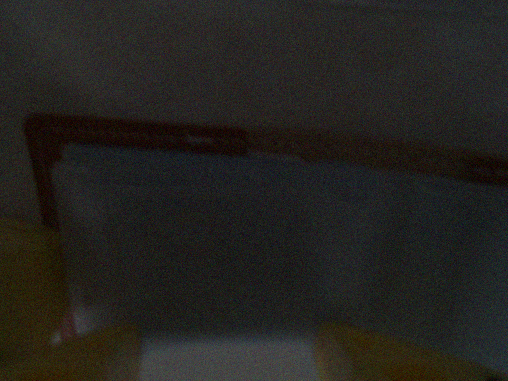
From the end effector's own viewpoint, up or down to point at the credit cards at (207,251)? Up.
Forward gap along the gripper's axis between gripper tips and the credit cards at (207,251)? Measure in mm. 6 mm.
